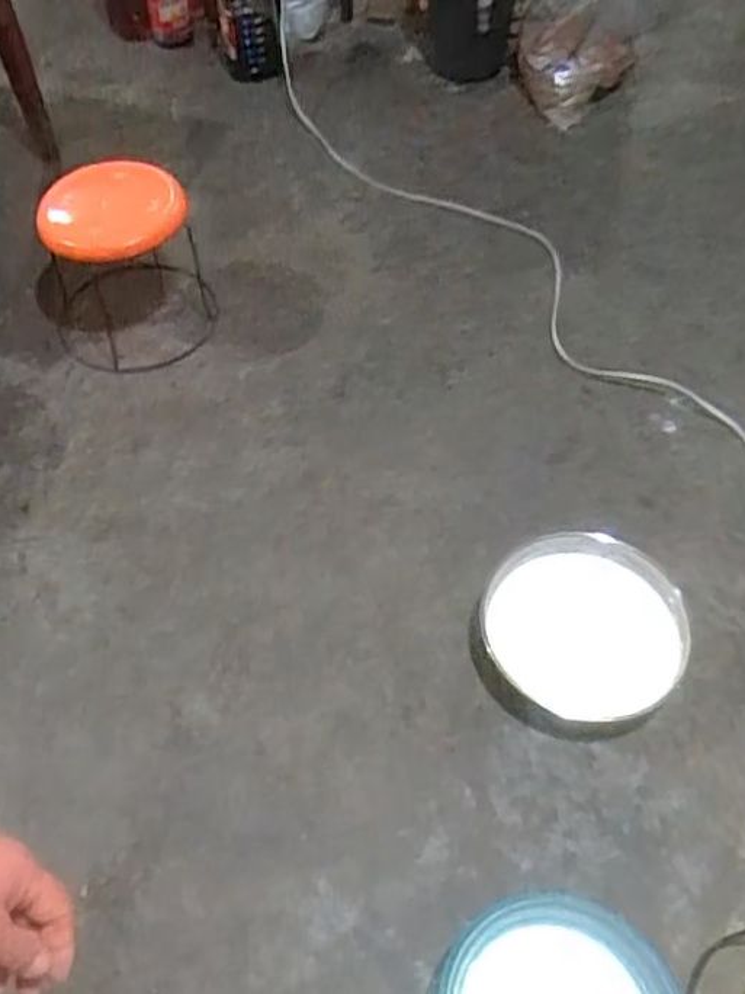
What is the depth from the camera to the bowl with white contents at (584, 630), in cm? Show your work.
Edges: (476, 630), (689, 630)
Real size parallel to the image plane ≈ 33.3 cm
Size in the image = 689 - 476 = 213 px
Focal length ≈ 900 px
Depth = focal length * real size / size in the image = 900 * 33.3 / 213 = 140.7 cm
